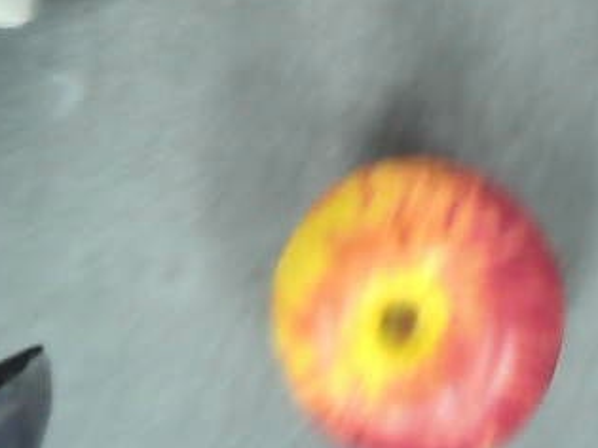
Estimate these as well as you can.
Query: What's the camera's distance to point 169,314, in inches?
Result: 10.6 inches
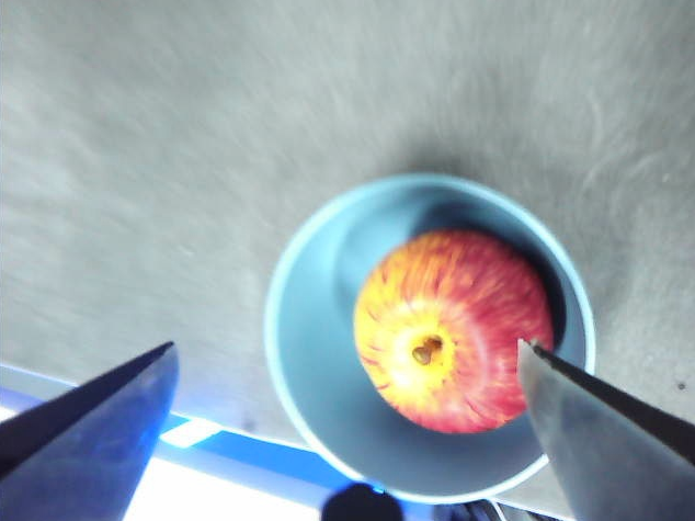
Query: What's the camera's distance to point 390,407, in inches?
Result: 9.0 inches
